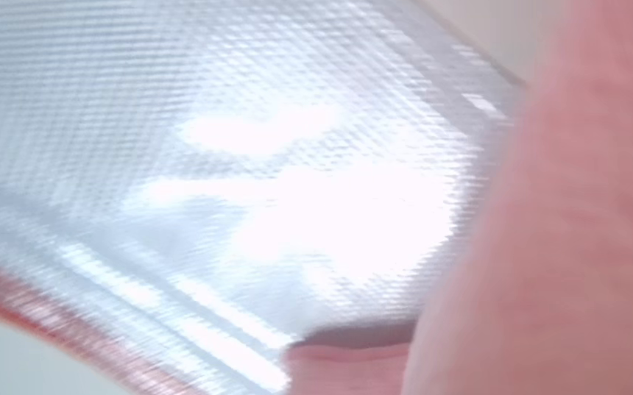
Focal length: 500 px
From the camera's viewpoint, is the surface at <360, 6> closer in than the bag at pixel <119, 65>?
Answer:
Yes.
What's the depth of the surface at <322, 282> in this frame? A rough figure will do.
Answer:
16 centimetres.
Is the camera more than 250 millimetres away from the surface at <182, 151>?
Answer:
No.
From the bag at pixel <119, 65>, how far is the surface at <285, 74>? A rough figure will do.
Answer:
5 centimetres.
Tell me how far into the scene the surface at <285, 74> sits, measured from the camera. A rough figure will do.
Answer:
14 centimetres.
